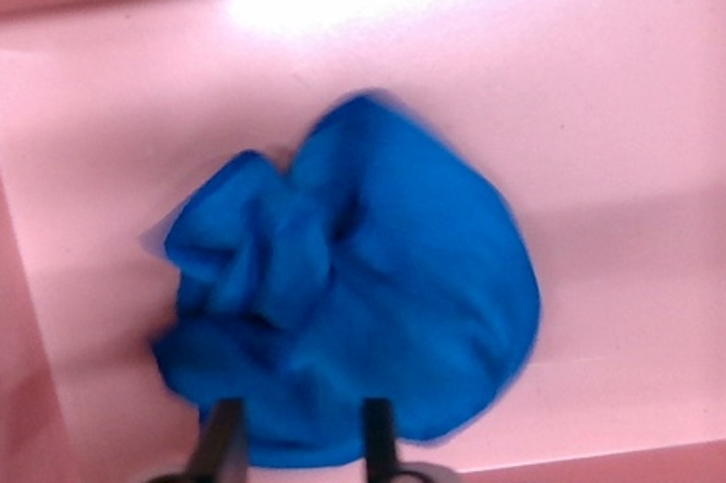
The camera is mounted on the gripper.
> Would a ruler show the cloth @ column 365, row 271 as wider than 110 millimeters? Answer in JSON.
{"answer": true}
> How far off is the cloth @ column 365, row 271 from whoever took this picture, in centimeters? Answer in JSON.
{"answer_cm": 23.8}
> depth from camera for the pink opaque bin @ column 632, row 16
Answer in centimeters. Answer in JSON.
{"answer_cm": 24.2}
